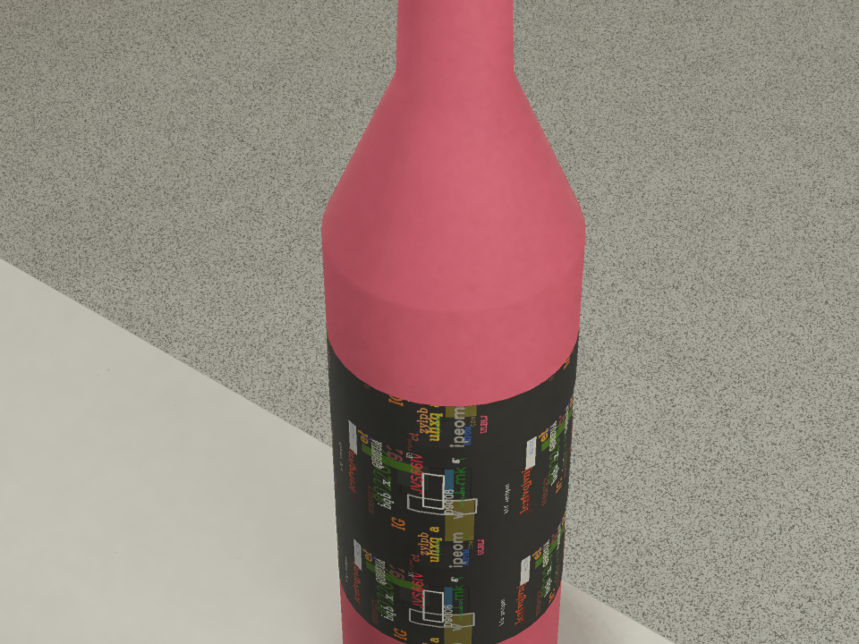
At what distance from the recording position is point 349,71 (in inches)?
86.59

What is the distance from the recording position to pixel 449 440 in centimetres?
53.2

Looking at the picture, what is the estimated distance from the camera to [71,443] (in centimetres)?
72.4

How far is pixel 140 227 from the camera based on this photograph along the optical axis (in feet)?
6.47

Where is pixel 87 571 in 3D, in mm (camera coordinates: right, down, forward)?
(-126, 92, 674)

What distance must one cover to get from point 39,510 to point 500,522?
0.22m

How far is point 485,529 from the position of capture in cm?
55.9

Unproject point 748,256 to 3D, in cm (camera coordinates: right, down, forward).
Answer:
(33.6, -6.9, 193.5)

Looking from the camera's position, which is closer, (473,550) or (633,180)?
(473,550)

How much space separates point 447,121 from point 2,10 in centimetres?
192.9

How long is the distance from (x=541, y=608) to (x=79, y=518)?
193 millimetres

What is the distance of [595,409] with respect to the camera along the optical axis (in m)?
1.76

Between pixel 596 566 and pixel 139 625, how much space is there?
0.99m

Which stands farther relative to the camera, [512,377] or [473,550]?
[473,550]

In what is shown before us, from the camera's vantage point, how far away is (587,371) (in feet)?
5.91

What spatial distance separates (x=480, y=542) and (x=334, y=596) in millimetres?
118

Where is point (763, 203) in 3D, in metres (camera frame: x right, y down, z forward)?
(0.365, -0.129, 2.003)

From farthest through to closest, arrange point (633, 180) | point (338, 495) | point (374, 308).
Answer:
point (633, 180) → point (338, 495) → point (374, 308)

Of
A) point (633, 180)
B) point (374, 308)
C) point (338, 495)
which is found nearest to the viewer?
point (374, 308)

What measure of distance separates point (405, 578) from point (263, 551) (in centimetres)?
11.8

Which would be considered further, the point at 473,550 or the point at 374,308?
the point at 473,550

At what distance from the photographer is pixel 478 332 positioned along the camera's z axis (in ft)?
1.66

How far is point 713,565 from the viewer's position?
63.50 inches
